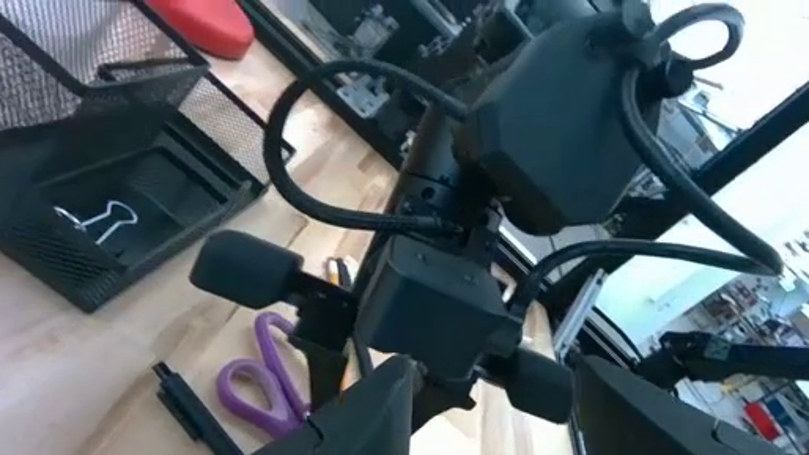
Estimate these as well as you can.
**What is the lateral distance, with direction, from the gripper tips to the clip at (92, 221)? Round it. Reply in plain English.**
Should be 21cm to the left.

**How far forward of the tool tip is the clip at (92, 221), along the tool axis? Round it. Reply in plain English.**
17cm along the approach axis.

